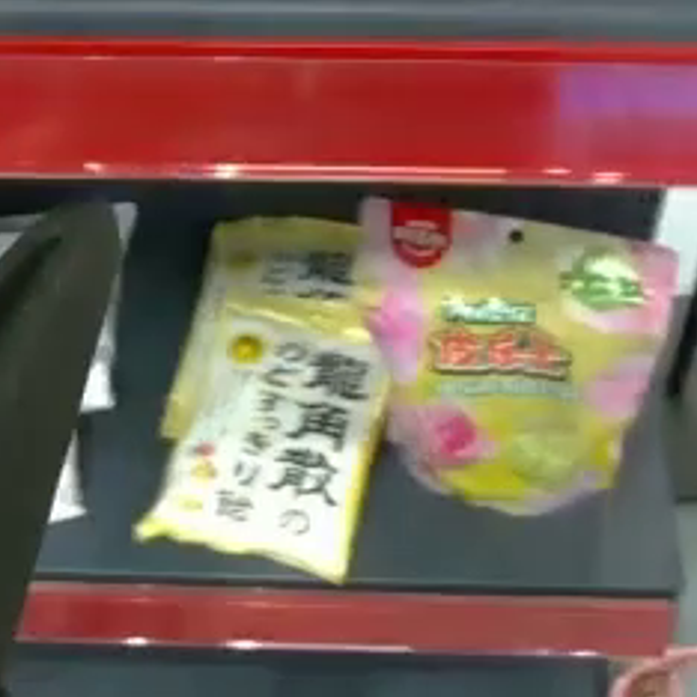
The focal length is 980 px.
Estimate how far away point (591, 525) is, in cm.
61.4
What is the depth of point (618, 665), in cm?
94.2
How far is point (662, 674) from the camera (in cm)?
93.4
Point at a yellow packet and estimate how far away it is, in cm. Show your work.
Pixel: (513, 305)
Edge pixels: (376, 342), (646, 388)
Span in the image = √((646 − 376)² + (388 − 342)²) = 274 px
True span ≈ 15.3 cm
Depth = focal length × true span / span in the image = 980 × 15.3 / 274 = 54.7 cm
